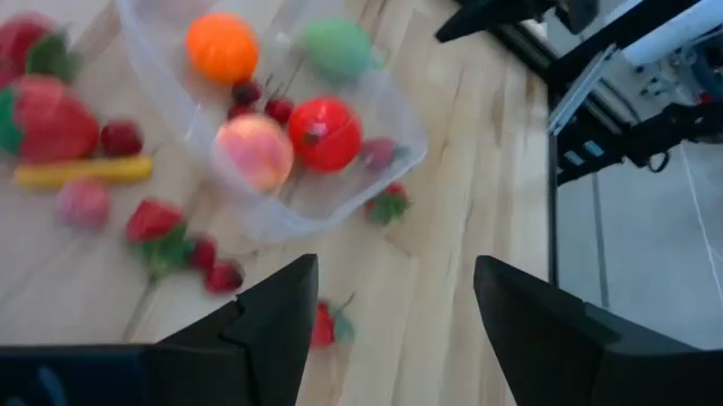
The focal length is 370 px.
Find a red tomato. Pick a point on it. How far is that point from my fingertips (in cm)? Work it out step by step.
Where the fingertips would meet: pixel (398, 270), depth ≈ 11.0 cm
Red tomato: pixel (324, 125), depth ≈ 27.0 cm
Ahead = object depth - fingertip depth = 27.0 - 11.0 = 16.0 cm
Right of the fingertips ≈ -3.9 cm
Down from the fingertips ≈ -7.9 cm
Straight-line distance = sqrt(ahead^2 + right^2 + down^2) = sqrt(16.0^2 + (-3.9)^2 + (-7.9)^2) = 18.3 cm
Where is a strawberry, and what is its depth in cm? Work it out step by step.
Position in the image: (388, 206)
Opposite edges: (370, 219), (405, 192)
Size in the image = sqrt((405 - 370)^2 + (219 - 192)^2) = 44 px
True size ≈ 3.9 cm
Distance from the camera = focal length * true size / size in the image = 370 * 3.9 / 44 = 32.8 cm
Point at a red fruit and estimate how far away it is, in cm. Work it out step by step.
Position in the image: (121, 140)
Opposite edges: (122, 120), (122, 156)
Size in the image = 156 - 120 = 36 px
True size ≈ 2.3 cm
Distance from the camera = focal length * true size / size in the image = 370 * 2.3 / 36 = 23.6 cm
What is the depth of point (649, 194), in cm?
271.1
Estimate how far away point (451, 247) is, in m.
0.368
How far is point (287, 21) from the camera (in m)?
0.355
